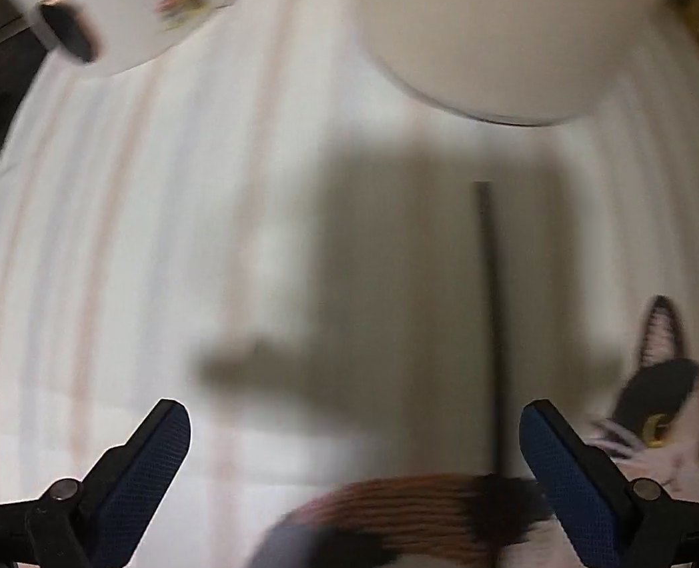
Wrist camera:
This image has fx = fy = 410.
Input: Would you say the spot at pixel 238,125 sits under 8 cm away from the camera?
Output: No.
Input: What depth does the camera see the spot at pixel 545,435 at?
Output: Approximately 8.9 cm.
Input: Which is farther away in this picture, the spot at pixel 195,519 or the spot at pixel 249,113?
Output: Farther: the spot at pixel 249,113
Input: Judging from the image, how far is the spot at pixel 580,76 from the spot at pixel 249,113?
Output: Just about 16.6 cm.
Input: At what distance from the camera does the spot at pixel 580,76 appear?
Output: Estimated at 14.6 cm.
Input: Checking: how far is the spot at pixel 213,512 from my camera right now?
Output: About 14.9 cm from the camera.
